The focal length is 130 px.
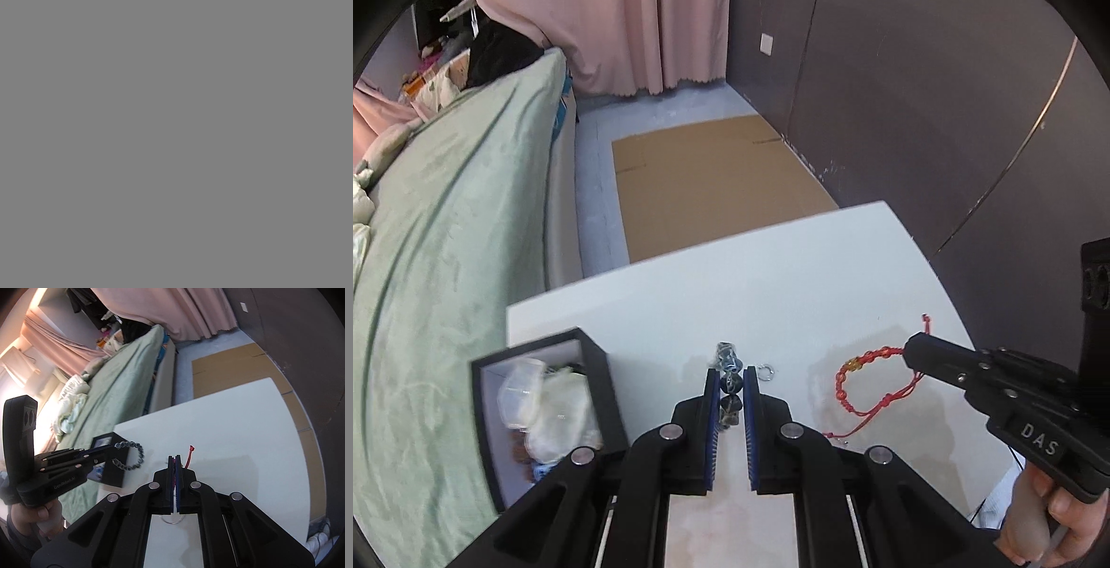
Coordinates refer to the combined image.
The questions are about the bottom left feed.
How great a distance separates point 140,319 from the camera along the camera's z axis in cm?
101.8

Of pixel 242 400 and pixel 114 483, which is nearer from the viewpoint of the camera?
pixel 242 400

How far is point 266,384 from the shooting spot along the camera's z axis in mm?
200

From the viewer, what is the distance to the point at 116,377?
0.689 meters

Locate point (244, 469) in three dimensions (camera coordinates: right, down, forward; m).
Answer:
(0.103, 0.062, 0.163)

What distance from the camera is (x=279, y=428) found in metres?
0.157

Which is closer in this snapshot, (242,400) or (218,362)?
(242,400)

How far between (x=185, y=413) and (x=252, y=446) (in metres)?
0.151

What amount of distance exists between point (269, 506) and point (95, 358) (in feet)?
7.068

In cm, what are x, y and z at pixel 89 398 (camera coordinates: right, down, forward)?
(-64.5, -21.5, 87.2)

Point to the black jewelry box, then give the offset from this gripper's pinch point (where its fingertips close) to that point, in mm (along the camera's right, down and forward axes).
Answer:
(114, 476), offset (-127, 72, 123)

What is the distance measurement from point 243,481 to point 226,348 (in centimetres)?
130.8

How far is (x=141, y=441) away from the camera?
0.306 meters

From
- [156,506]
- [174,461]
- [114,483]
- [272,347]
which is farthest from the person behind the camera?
[272,347]

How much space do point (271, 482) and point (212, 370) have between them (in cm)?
103.3

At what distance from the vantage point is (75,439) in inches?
23.27

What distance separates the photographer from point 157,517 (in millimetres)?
189

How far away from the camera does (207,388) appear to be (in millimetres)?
921
